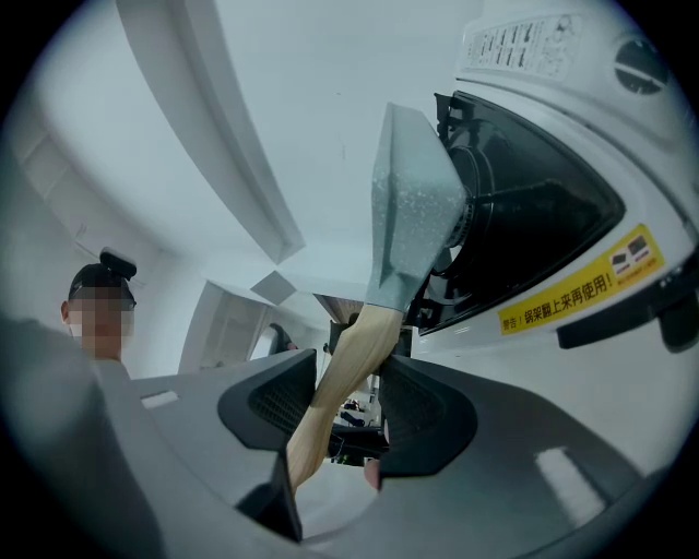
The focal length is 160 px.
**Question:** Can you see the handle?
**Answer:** yes

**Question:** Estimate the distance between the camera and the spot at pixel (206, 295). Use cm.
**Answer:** Approximately 106.4 centimeters.

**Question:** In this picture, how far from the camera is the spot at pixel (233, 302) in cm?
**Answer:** Its depth is about 230.0 centimeters.

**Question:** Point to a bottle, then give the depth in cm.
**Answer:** The camera can't see the bottle from here.

